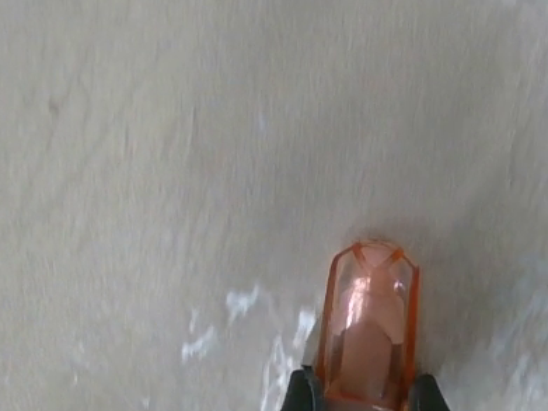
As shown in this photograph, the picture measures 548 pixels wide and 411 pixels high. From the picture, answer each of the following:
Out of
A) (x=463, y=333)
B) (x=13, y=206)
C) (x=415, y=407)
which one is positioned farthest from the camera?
(x=13, y=206)

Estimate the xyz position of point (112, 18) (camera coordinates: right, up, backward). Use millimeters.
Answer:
(-36, 42, -149)

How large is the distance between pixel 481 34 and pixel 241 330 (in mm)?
91

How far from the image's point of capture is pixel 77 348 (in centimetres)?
17.0

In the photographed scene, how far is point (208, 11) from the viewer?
0.143 meters

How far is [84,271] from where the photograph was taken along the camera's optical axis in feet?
0.540

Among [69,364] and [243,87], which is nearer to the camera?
[243,87]

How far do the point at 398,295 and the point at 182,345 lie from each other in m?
0.059

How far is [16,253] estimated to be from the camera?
168 millimetres

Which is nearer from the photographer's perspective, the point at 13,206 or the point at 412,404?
the point at 412,404

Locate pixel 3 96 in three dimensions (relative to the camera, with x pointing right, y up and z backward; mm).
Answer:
(-63, 26, -160)

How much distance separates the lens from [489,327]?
0.140m

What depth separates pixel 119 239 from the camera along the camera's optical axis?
0.525 ft

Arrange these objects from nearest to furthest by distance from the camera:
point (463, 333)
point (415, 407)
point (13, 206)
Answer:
point (415, 407) < point (463, 333) < point (13, 206)

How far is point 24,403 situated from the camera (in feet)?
0.585

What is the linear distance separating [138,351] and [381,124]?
3.43 inches

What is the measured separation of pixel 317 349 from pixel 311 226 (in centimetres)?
3.2

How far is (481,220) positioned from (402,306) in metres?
0.027

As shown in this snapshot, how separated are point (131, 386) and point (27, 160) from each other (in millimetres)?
63

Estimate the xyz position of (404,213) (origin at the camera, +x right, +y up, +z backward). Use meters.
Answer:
(0.031, -0.002, -0.140)

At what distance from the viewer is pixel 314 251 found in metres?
0.148

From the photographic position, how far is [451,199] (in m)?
0.137
